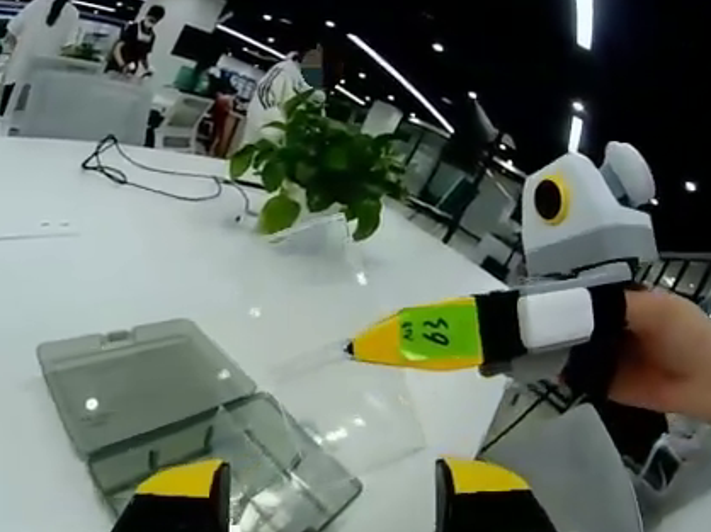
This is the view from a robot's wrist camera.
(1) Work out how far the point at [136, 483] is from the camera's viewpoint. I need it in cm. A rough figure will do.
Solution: 18 centimeters
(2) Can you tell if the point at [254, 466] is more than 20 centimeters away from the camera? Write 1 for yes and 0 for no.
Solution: 1
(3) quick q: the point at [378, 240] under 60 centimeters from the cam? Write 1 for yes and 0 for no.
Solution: 0
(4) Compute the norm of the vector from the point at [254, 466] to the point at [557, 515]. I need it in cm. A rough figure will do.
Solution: 26 centimeters
